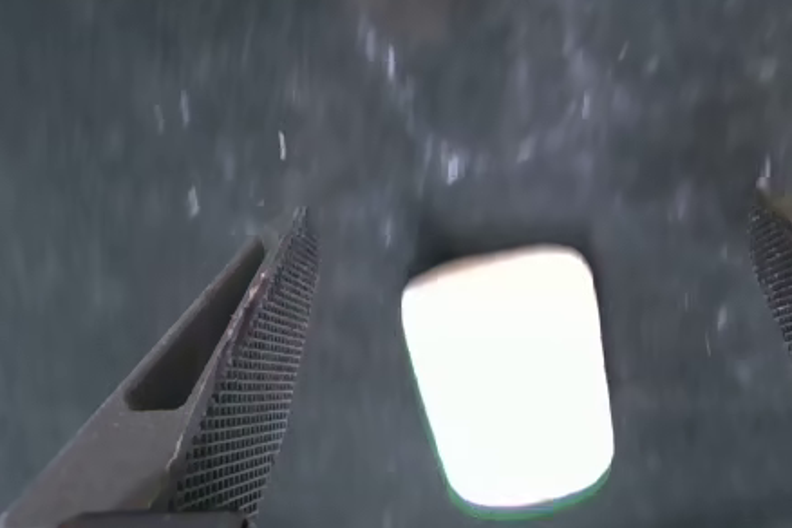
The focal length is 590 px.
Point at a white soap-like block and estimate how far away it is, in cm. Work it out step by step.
Position in the image: (501, 313)
Endpoints: (421, 395), (602, 363)
Span in the image = sqrt((602 - 421)^2 + (395 - 363)^2) = 184 px
Actual span ≈ 6.2 cm
Depth = focal length * actual span / span in the image = 590 * 6.2 / 184 = 19.9 cm
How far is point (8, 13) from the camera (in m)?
0.149
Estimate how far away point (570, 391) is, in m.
0.201
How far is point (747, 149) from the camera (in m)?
0.186
